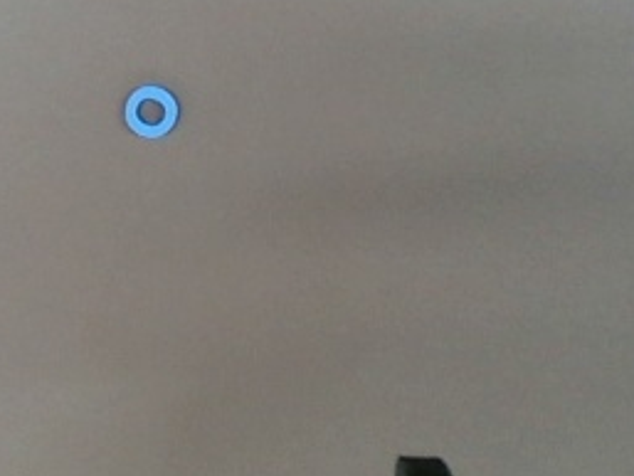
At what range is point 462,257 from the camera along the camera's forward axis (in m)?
0.66

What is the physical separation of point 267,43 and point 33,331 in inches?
9.59

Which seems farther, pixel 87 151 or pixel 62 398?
pixel 62 398

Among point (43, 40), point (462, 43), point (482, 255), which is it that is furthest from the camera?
point (482, 255)

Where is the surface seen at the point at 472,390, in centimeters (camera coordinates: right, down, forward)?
(10.2, 10.2, 68.6)

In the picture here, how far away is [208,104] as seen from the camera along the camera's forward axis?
59.7 cm

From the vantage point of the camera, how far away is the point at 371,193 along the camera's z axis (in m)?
0.63

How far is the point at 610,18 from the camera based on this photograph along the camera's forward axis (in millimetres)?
624

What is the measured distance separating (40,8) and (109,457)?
12.08 inches

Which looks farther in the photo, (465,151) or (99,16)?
(465,151)

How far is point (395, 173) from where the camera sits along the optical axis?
0.63 meters

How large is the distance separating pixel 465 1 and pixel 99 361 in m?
0.33

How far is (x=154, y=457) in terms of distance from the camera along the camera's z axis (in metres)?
0.66

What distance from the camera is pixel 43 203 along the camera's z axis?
1.960ft

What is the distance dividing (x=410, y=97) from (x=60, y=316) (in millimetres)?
268

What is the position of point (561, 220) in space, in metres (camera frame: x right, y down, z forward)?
(0.157, -0.013, 0.659)

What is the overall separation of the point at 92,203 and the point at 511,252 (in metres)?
0.28

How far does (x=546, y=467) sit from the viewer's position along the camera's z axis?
71.3 centimetres

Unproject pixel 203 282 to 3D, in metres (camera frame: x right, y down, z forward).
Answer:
(-0.076, 0.028, 0.631)

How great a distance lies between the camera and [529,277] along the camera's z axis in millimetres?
668

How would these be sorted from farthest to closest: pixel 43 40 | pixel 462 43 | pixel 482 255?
pixel 482 255
pixel 462 43
pixel 43 40

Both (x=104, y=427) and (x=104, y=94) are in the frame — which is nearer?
(x=104, y=94)

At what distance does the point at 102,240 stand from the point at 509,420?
1.005 ft
